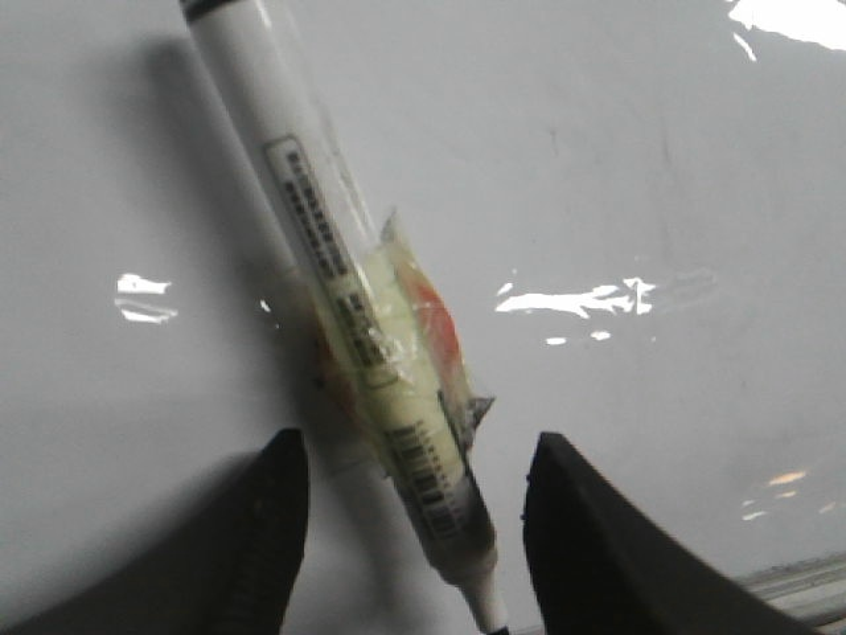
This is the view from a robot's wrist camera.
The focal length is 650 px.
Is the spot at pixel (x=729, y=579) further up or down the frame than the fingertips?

The spot at pixel (x=729, y=579) is further down in the frame.

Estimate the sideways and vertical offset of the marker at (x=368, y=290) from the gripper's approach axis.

It's 0.4 inches to the left and 1.2 inches up in the gripper's frame.

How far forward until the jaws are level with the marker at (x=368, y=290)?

Around 0.4 inches to go.

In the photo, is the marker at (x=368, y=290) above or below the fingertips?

In the photo, the marker at (x=368, y=290) is above the fingertips.

